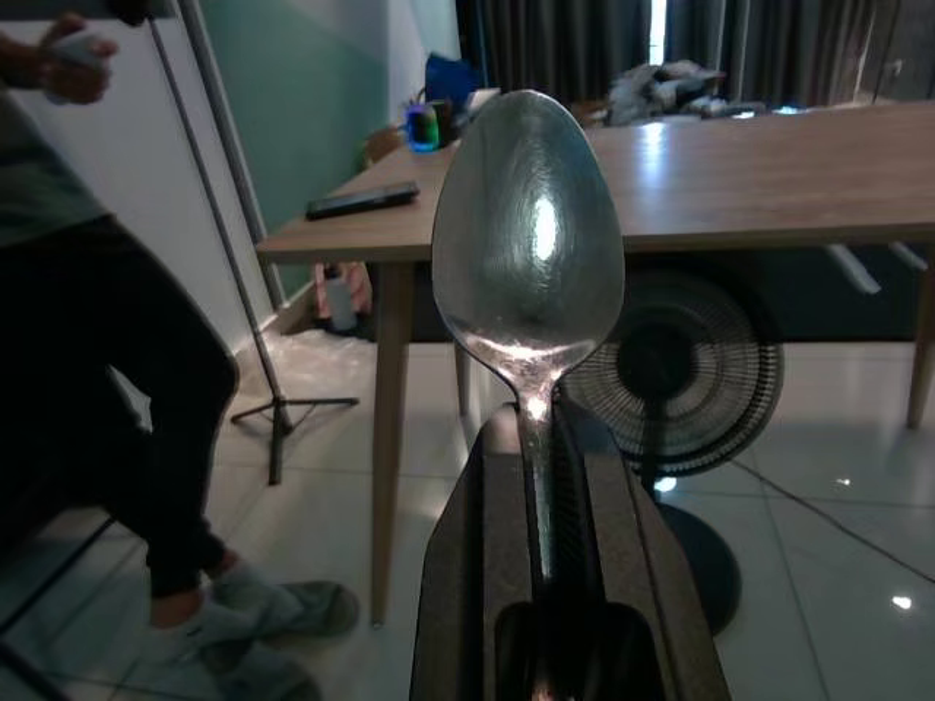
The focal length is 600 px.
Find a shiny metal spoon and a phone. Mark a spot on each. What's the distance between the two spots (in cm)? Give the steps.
Shiny metal spoon: at (528, 247), depth ≈ 12.2 cm
Phone: at (401, 193), depth ≈ 76.2 cm
Gap across the image ≈ 19.9 cm
Depth gap = 76.2 - 12.2 = 64.0 cm
Distance = sqrt(gap across the image^2 + depth gap^2) = sqrt(19.9^2 + 64.0^2) = 67.0 cm
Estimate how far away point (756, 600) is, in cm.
93.1
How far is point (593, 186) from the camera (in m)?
0.128
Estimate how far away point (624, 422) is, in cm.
82.9
